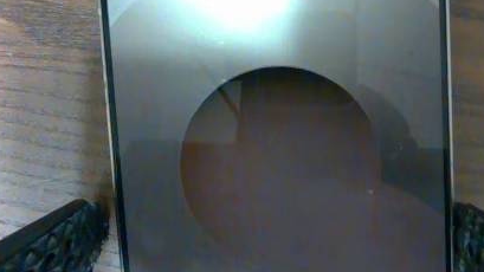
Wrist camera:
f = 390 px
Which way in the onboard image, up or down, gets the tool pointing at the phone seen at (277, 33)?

Go up to aim at the phone seen at (277, 33).

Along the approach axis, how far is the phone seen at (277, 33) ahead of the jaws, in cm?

Estimated 1.1 cm.

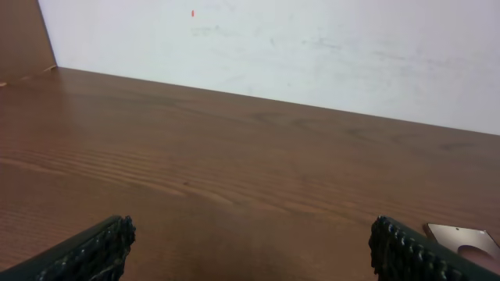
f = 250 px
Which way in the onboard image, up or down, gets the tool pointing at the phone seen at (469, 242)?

Go down to aim at the phone seen at (469, 242).

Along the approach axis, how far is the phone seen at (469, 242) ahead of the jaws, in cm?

Estimated 14.9 cm.

